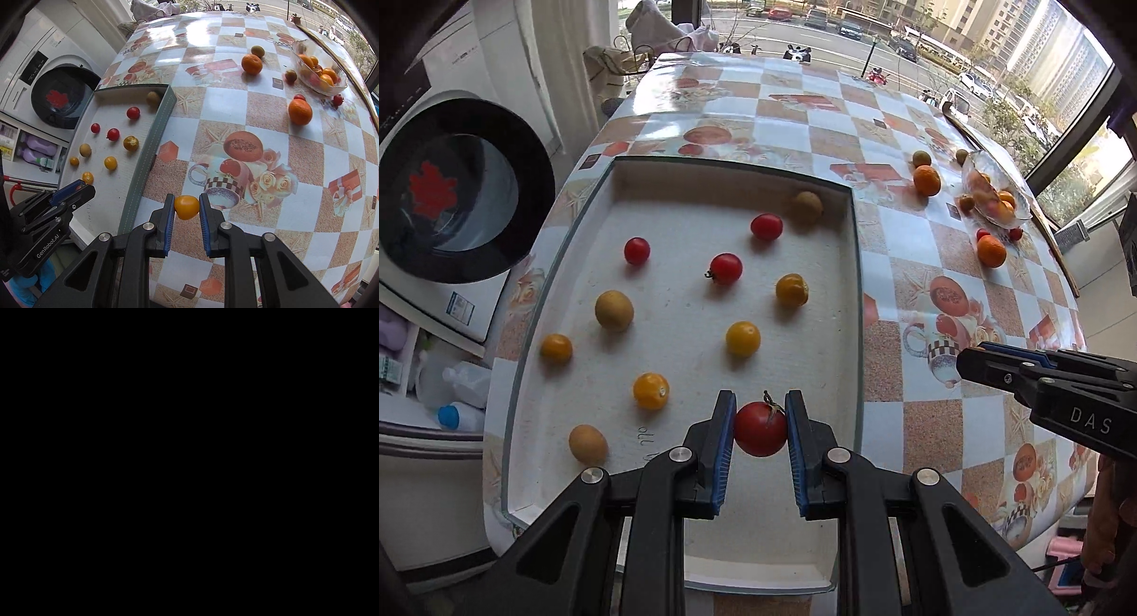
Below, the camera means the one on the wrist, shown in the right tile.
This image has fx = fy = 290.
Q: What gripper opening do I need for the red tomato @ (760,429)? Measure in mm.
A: 23 mm or so.
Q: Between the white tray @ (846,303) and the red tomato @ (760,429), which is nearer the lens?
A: Looks like the red tomato.
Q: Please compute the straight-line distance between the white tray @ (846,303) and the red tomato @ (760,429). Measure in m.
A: Close to 0.130 m.
